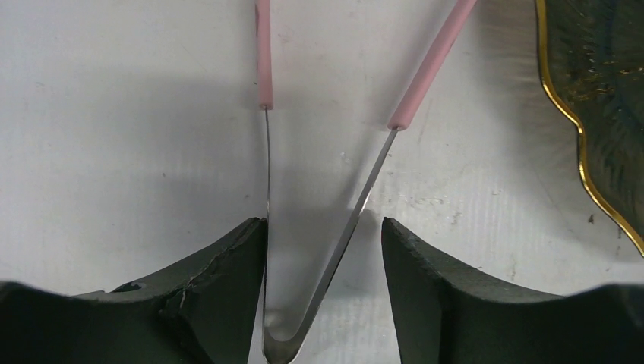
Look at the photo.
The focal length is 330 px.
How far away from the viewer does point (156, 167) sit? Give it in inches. around 5.9 inches
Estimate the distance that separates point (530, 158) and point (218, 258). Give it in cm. around 16.1 centimetres
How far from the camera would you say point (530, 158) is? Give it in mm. around 171 millimetres
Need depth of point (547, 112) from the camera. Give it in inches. around 6.7 inches
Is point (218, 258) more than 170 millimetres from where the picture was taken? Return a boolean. false
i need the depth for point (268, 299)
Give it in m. around 0.157 metres
